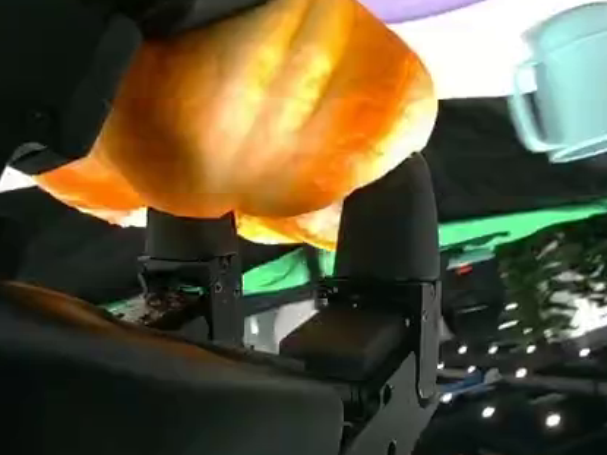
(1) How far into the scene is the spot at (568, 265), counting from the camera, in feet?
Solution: 12.9 feet
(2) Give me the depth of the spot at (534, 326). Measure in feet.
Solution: 13.4 feet
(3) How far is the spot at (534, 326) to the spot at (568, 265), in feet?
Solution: 1.7 feet
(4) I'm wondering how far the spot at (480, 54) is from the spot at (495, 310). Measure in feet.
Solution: 12.8 feet
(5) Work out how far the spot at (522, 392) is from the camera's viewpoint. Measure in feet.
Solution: 15.3 feet
